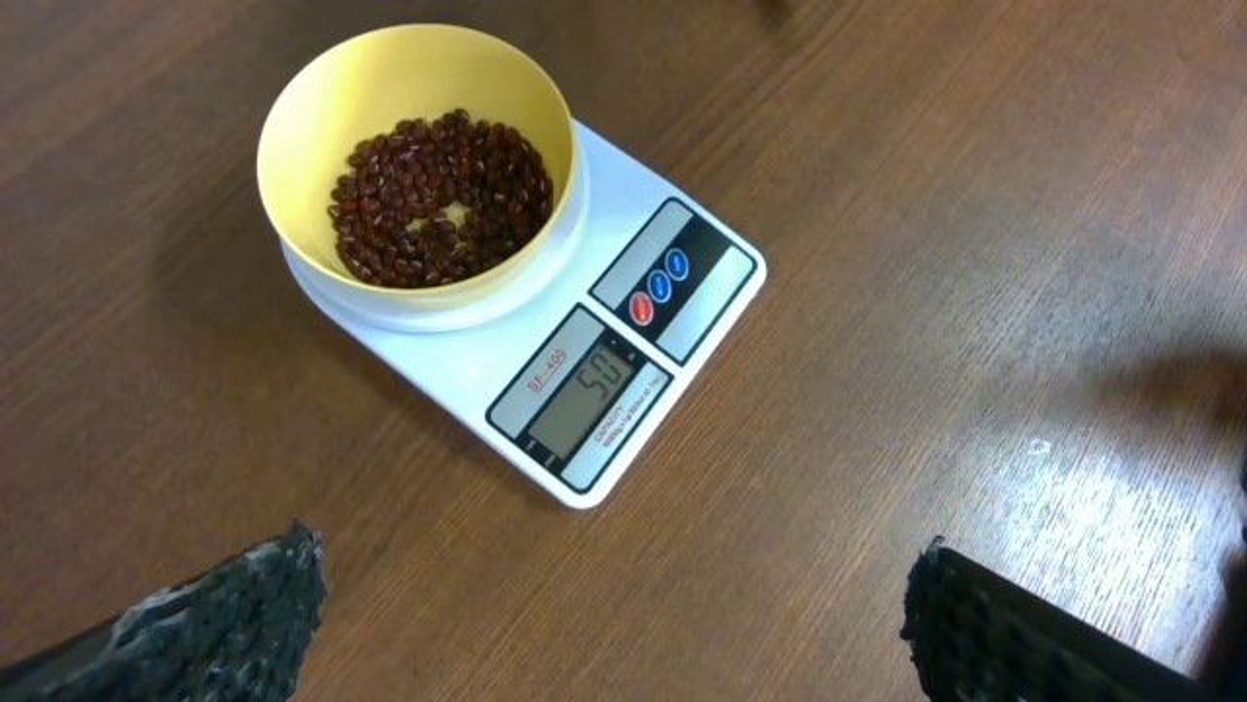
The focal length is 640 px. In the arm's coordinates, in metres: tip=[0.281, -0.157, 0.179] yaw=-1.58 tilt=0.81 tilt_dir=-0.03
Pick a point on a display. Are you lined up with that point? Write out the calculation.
Display: at (595, 383)
Going straight down, the gripper lands at: (607, 582)
Gap right in the image ≈ -0.008 m
Gap up in the image ≈ 0.085 m
Image right, in the arm's axes = (cos(yaw), sin(yaw)) = (cos(-1.58), sin(-1.58)) = (-0.009, -1.000)
Image up, in the arm's axes = (-sin(yaw), cos(yaw)) = (1.000, -0.009)
Move = gap right · image right + gap up · image up = -0.008 · (-0.009, -1.000) + 0.085 · (1.000, -0.009) = (0.085, 0.007) m
Target = tip + move = (0.281, -0.157) + (0.085, 0.007) = (0.366, -0.150) m
Length of the move = √(0.085² + 0.007²) = 0.085 m
Lined up (within 0.02 m)? 0.085 ≥ 0.02, so no
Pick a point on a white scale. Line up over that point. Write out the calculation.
White scale: at (560, 363)
Going straight down, the gripper lands at: (607, 582)
Gap right in the image ≈ -0.024 m
Gap up in the image ≈ 0.092 m
Image right, in the arm's axes = (cos(yaw), sin(yaw)) = (cos(-1.58), sin(-1.58)) = (-0.009, -1.000)
Image up, in the arm's axes = (-sin(yaw), cos(yaw)) = (1.000, -0.009)
Move = gap right · image right + gap up · image up = -0.024 · (-0.009, -1.000) + 0.092 · (1.000, -0.009) = (0.092, 0.023) m
Target = tip + move = (0.281, -0.157) + (0.092, 0.023) = (0.373, -0.134) m
Length of the move = √(0.092² + 0.023²) = 0.095 m
Lined up to begin with (within 0.02 m)? 0.095 ≥ 0.02, so no
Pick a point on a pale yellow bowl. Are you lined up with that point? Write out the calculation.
Pale yellow bowl: at (410, 71)
Going straight down, the gripper lands at: (607, 582)
Gap right in the image ≈ -0.093 m
Gap up in the image ≈ 0.212 m
Image right, in the arm's axes = (cos(yaw), sin(yaw)) = (cos(-1.58), sin(-1.58)) = (-0.009, -1.000)
Image up, in the arm's axes = (-sin(yaw), cos(yaw)) = (1.000, -0.009)
Move = gap right · image right + gap up · image up = -0.093 · (-0.009, -1.000) + 0.212 · (1.000, -0.009) = (0.213, 0.091) m
Target = tip + move = (0.281, -0.157) + (0.213, 0.091) = (0.494, -0.066) m
Length of the move = √(0.213² + 0.091²) = 0.232 m
Lined up (within 0.02 m)? 0.232 ≥ 0.02, so no
